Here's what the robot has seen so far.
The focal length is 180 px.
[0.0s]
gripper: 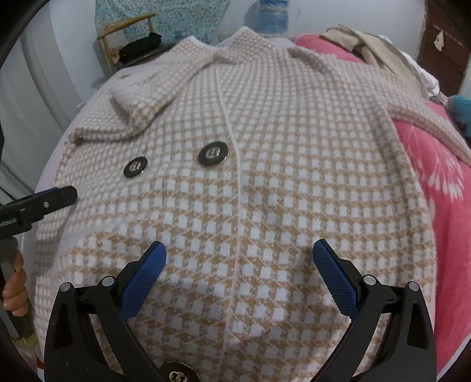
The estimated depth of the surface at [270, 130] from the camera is 167 millimeters.
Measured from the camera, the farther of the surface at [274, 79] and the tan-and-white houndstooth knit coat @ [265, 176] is the surface at [274, 79].
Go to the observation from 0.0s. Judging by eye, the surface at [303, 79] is 211 millimeters from the camera.
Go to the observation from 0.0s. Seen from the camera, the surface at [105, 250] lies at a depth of 91 millimeters.
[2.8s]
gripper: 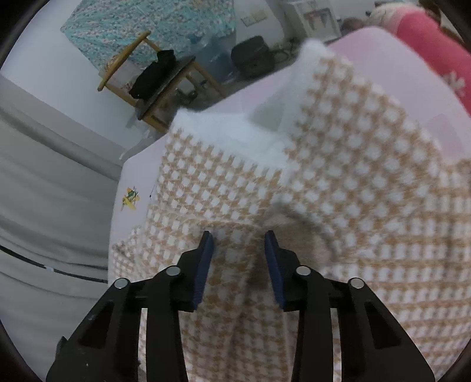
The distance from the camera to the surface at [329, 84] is 82 millimeters.
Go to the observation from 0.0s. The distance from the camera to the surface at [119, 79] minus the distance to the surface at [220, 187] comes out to 185 millimeters.
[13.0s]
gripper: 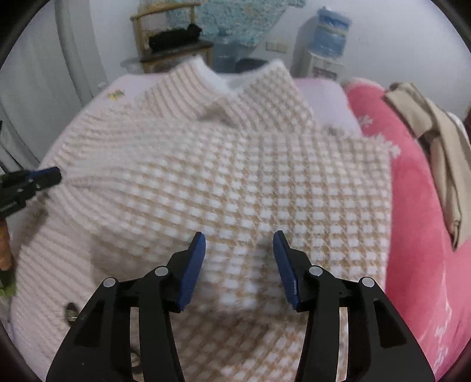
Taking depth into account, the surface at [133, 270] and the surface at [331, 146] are 216 millimeters apart.
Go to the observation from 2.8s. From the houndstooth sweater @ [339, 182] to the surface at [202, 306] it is 128 millimeters.
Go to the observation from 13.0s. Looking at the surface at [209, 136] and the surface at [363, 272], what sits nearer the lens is the surface at [363, 272].
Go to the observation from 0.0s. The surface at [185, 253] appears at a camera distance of 108 millimeters.
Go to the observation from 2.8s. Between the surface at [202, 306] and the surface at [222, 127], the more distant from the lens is the surface at [222, 127].
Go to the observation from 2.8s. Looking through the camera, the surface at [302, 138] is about 110 millimeters away.
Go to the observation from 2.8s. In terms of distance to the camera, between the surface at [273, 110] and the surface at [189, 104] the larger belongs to the surface at [189, 104].
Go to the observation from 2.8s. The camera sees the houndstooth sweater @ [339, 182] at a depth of 97 millimeters.
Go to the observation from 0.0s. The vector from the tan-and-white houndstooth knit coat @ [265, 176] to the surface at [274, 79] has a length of 181 millimeters.
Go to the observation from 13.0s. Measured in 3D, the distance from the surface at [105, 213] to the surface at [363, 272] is 222 millimeters.
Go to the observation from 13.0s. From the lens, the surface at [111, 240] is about 119 millimeters away.
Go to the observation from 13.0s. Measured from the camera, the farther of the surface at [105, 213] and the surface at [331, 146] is the surface at [331, 146].
